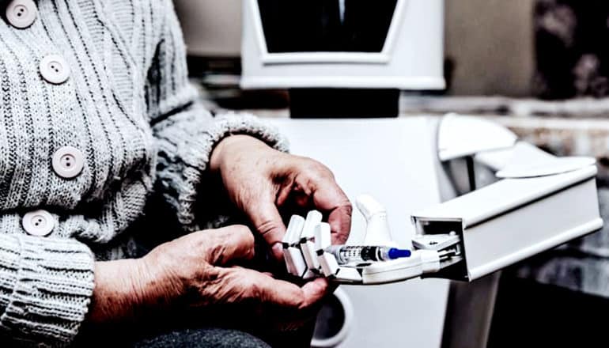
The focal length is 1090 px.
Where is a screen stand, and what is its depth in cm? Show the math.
Location: (343, 103)
Opposite edges: (289, 104), (398, 103)
Size in the image = √((398 - 289)² + (104 - 103)²) = 109 px
Actual size ≈ 12.7 cm
Distance from the camera = focal length × actual size / size in the image = 1090 × 12.7 / 109 = 127.0 cm
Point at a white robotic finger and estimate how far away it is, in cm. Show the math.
Location: (291, 250)
Opposite edges: (293, 215), (295, 275)
Size in the image = √((295 - 293)² + (275 - 215)²) = 60 px
Actual size ≈ 4.9 cm
Distance from the camera = focal length × actual size / size in the image = 1090 × 4.9 / 60 = 89.0 cm
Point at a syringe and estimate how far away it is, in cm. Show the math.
Location: (365, 253)
Opposite edges: (326, 251), (410, 253)
Size in the image = √((410 - 326)² + (253 - 251)²) = 84 px
Actual size ≈ 6.5 cm
Distance from the camera = focal length × actual size / size in the image = 1090 × 6.5 / 84 = 84.3 cm
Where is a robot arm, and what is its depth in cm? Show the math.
Location: (463, 221)
Opposite edges: (288, 269), (594, 174)
Size in the image = √((594 - 288)² + (269 - 174)²) = 320 px
Actual size ≈ 28.8 cm
Distance from the camera = focal length × actual size / size in the image = 1090 × 28.8 / 320 = 98.1 cm
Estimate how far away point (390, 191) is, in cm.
121.9
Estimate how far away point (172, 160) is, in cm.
108.2
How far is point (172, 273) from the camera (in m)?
0.866
